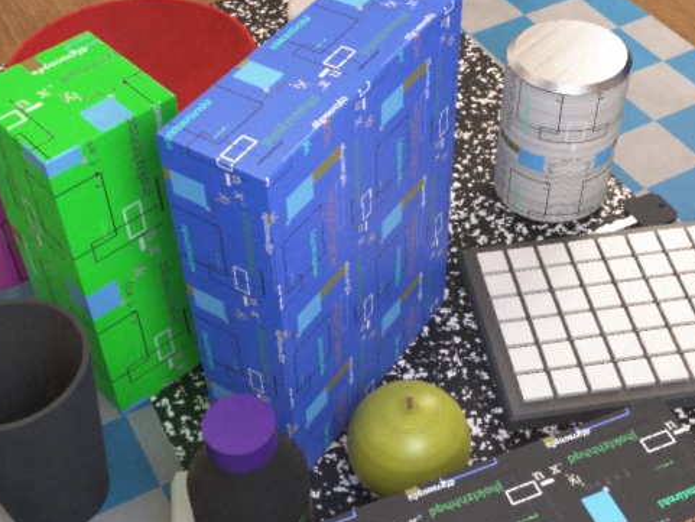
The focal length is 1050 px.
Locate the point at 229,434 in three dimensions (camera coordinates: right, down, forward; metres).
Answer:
(-0.048, 0.070, 0.421)

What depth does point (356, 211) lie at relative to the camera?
47.9 centimetres

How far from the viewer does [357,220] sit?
0.484m

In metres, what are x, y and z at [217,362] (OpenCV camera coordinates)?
(-0.064, 0.050, 0.517)

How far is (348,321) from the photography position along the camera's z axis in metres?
0.522

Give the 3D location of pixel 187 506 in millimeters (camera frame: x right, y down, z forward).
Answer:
(-81, 124, 529)

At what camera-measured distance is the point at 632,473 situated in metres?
0.461

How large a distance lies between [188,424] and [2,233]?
158 mm

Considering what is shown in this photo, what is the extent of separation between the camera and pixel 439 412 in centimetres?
51.4

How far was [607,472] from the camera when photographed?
1.516 ft

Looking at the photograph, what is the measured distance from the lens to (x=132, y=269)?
20.71 inches

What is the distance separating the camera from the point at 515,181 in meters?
0.669

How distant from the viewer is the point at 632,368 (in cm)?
57.9
